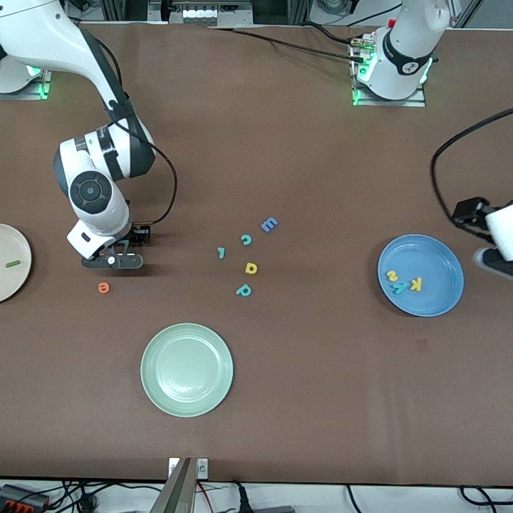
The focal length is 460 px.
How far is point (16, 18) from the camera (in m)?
0.668
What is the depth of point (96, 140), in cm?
81.3
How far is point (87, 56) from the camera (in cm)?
73.3
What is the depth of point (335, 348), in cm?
104.7
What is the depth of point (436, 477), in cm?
96.1
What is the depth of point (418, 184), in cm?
117.6
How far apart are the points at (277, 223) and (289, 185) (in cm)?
11.2
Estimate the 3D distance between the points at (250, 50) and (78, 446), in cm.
110.1
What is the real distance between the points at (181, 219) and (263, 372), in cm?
41.4
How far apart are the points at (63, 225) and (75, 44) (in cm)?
51.1
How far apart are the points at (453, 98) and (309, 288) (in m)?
0.684
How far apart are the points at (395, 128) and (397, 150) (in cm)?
6.7
